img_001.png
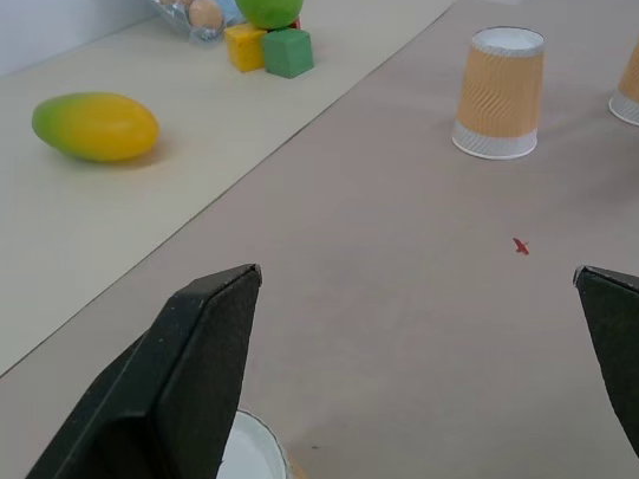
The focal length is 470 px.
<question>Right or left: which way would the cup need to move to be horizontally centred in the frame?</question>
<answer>left</answer>
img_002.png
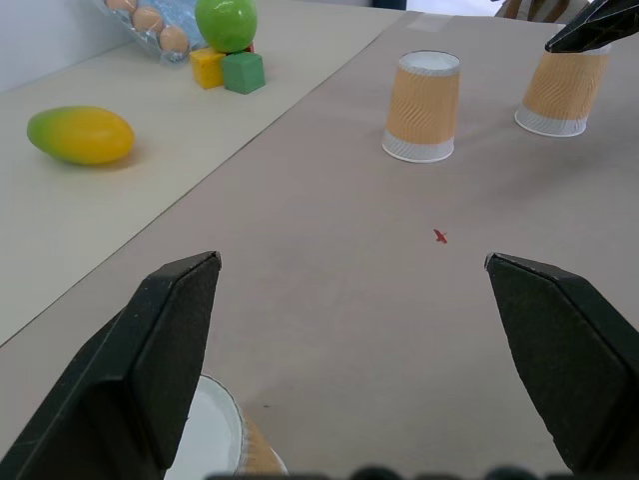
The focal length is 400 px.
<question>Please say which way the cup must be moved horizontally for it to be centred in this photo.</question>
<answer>left</answer>
